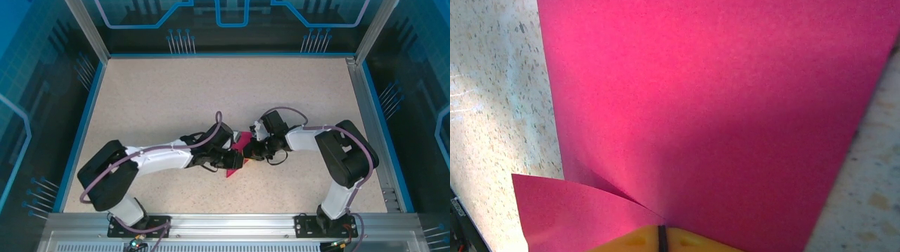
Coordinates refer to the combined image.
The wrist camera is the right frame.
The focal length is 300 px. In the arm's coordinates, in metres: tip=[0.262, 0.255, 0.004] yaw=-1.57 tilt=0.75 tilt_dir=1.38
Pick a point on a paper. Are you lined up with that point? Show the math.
Paper: at (704, 61)
Spot straight below the gripper: (666, 239)
Offset right in the image ≈ 0.013 m
Offset up in the image ≈ 0.057 m
Image right, in the arm's axes = (cos(yaw), sin(yaw)) = (cos(-1.57), sin(-1.57)) = (0.001, -1.000)
Image up, in the arm's axes = (-sin(yaw), cos(yaw)) = (1.000, 0.001)
Move = offset right · image right + offset up · image up = 0.013 · (0.001, -1.000) + 0.057 · (1.000, 0.001) = (0.057, -0.013) m
Target = tip + move = (0.262, 0.255) + (0.057, -0.013) = (0.319, 0.242) m
Length of the move = √(0.057² + (-0.013)²) = 0.058 m
Lined up (within 0.02 m)? 0.058 ≥ 0.02, so no
